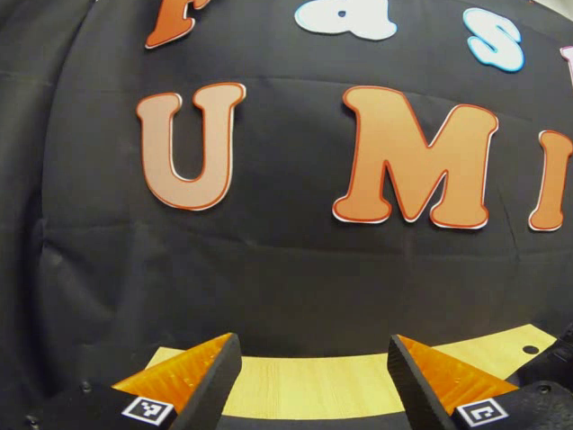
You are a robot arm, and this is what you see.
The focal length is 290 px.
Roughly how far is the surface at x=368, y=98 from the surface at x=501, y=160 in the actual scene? The Euclidean distance from the surface at x=368, y=98 to the surface at x=501, y=160 measures 34.8 centimetres.
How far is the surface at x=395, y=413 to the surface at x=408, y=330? In the real scene, the surface at x=395, y=413 and the surface at x=408, y=330 are separated by 24.7 centimetres, point to point.
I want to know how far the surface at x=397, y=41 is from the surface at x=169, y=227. The surface at x=169, y=227 lies at a distance from the surface at x=397, y=41 of about 70.9 centimetres.
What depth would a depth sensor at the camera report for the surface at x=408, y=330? The depth of the surface at x=408, y=330 is 61.0 centimetres.
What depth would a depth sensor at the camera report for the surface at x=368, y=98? The camera sees the surface at x=368, y=98 at a depth of 52.6 centimetres.
